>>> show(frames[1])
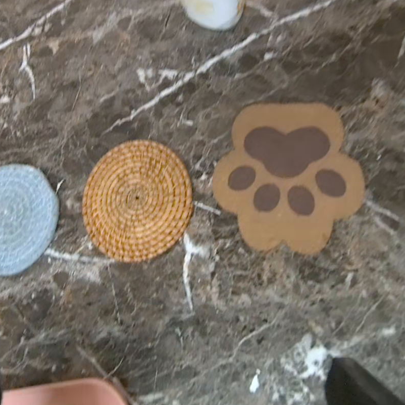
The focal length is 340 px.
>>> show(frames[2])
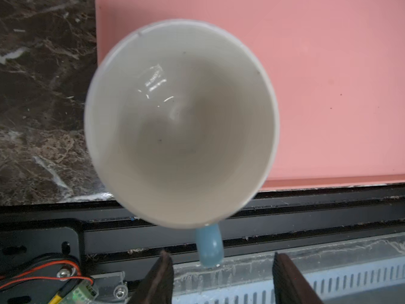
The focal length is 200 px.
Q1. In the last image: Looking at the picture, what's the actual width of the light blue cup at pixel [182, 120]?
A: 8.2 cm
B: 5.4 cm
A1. A: 8.2 cm

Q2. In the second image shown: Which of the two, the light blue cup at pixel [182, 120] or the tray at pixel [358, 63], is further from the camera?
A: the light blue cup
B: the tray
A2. B: the tray

